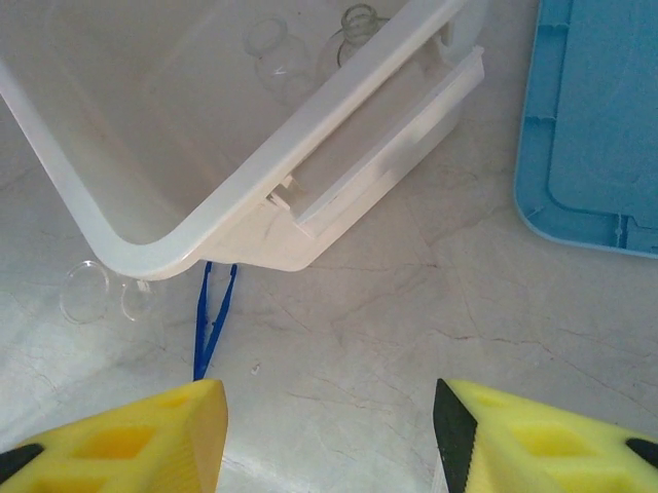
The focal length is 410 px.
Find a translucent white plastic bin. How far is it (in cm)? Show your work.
Position in the image: (119, 153)
Endpoints: (29, 139), (441, 139)
Size in the image = 441 − 29 = 412 px
Real size ≈ 25.4 cm
Depth = focal length × real size / size in the image = 410 × 25.4 / 412 = 25.3 cm
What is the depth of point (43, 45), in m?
0.300
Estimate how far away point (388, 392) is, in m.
0.284
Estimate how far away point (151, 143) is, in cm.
33.3
